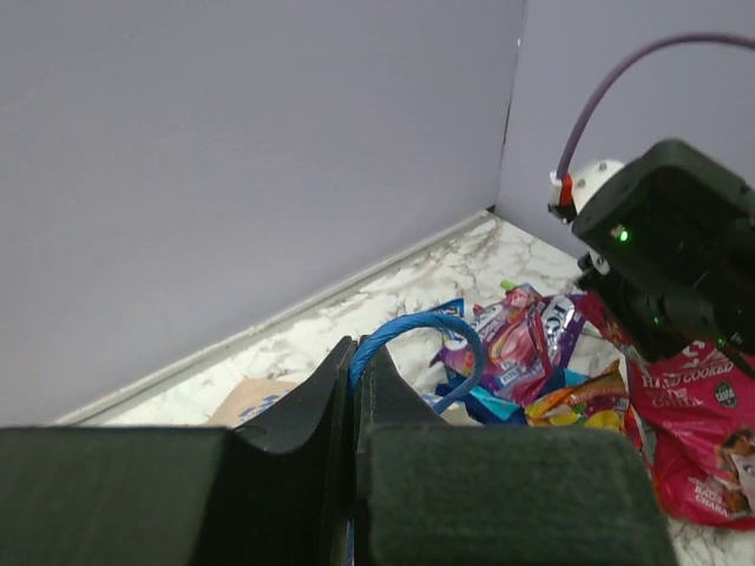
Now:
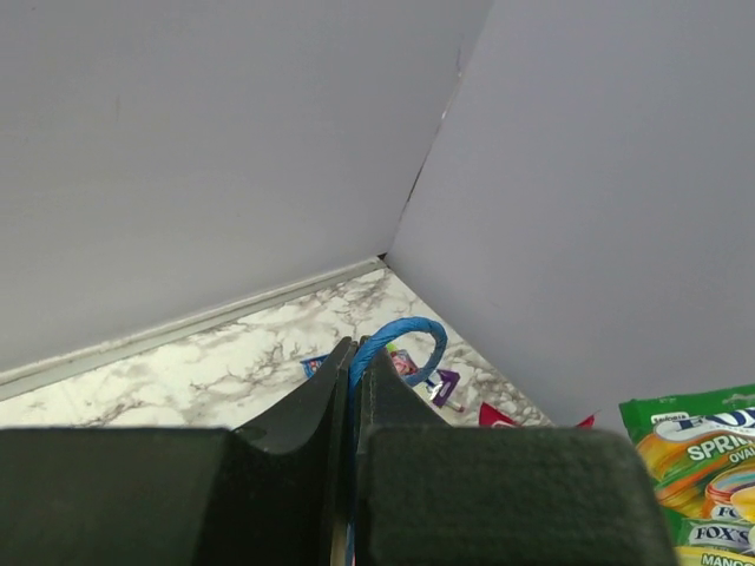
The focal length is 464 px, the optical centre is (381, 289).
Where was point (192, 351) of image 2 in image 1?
[324, 323]
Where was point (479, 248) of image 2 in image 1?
hidden
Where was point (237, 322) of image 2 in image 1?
[359, 292]
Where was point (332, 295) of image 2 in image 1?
[445, 252]
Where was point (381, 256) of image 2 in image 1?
[490, 209]
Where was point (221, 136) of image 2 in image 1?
[303, 113]
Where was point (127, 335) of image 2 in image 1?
[268, 318]
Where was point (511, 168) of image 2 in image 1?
[604, 67]
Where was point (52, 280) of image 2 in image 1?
[197, 273]
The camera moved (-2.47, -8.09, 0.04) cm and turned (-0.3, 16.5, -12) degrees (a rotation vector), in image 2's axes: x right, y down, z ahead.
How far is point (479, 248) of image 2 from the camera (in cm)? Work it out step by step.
In image 1: hidden, so can't triangulate
Depth ≈ 84.5 cm
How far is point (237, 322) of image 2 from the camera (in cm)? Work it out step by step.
In image 1: (359, 292)
Lens distortion: small
Without the rotation = (359, 292) rotated by (0.3, -16.5, 12) degrees = (220, 270)
Disparity in y = 270 - 322 = -52 px
Pixels from centre = 270 - 289 = -19 px
Depth = (focal length × move down - pixels from centre × move ahead) / disparity = (464 × (-8.09) - (-19) × 0.04) / (-52) = (-3753.76 - (-0.76)) / (-52) = -3753 / (-52) = 72.2 cm
